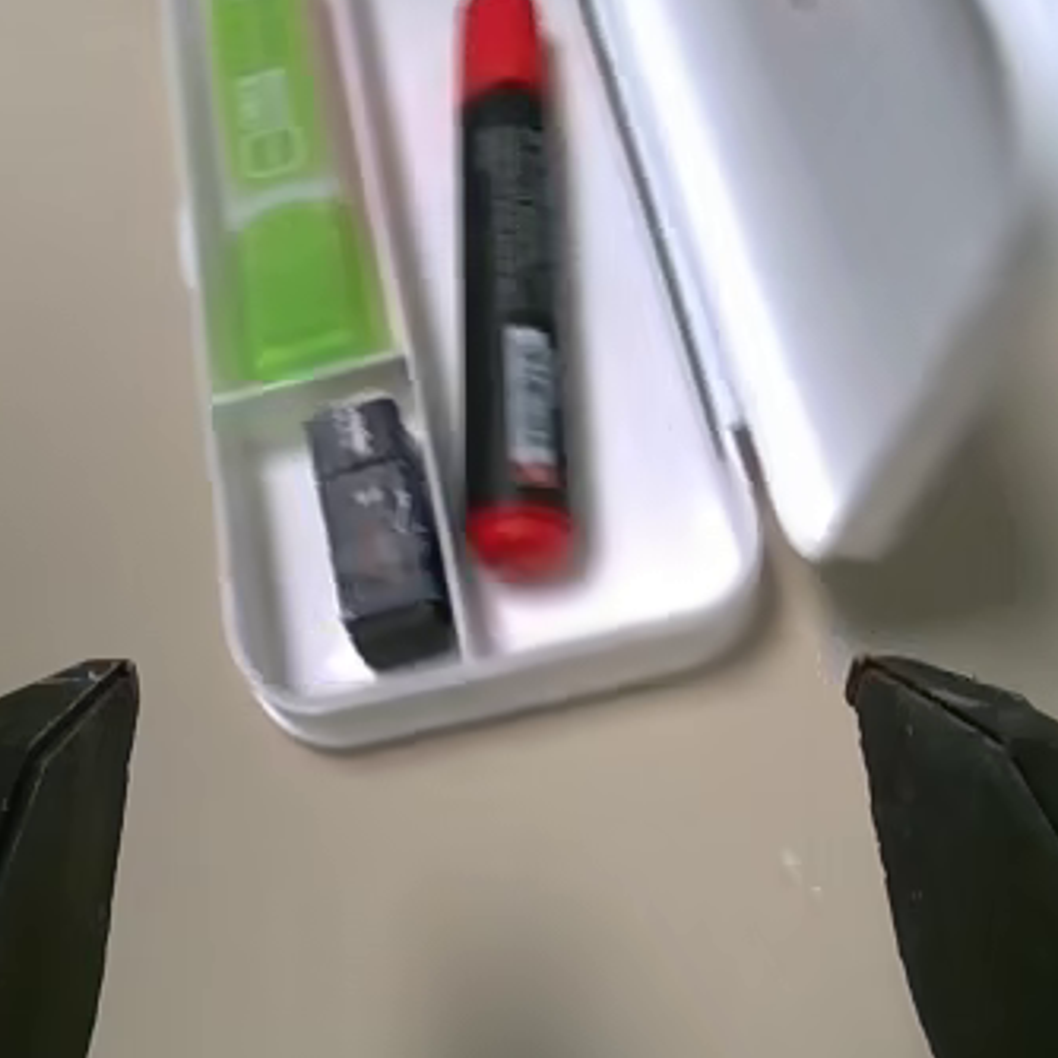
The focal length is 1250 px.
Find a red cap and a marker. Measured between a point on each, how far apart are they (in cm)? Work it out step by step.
Red cap: at (524, 540), depth ≈ 20.1 cm
Marker: at (517, 451), depth ≈ 20.4 cm
Offset across the image ≈ 1.5 cm
Depth offset = 20.4 − 20.1 = 0.3 cm
Straight-line distance = √(offset across the image² + depth offset²) = √(1.5² + 0.3²) = 1.5 cm
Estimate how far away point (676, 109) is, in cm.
22.1
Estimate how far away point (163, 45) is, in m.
0.278
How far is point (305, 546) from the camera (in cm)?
22.0
